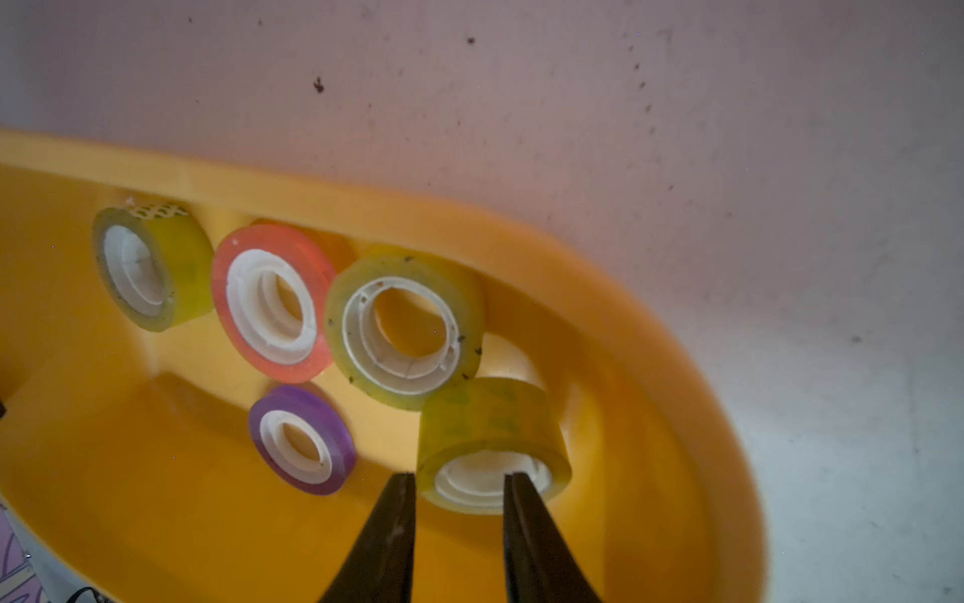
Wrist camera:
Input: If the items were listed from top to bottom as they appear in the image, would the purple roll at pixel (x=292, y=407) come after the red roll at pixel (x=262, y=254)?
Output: Yes
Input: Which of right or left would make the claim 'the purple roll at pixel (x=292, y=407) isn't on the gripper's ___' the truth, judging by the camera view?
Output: Right
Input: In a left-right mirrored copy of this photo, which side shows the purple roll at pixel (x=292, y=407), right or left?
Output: Right
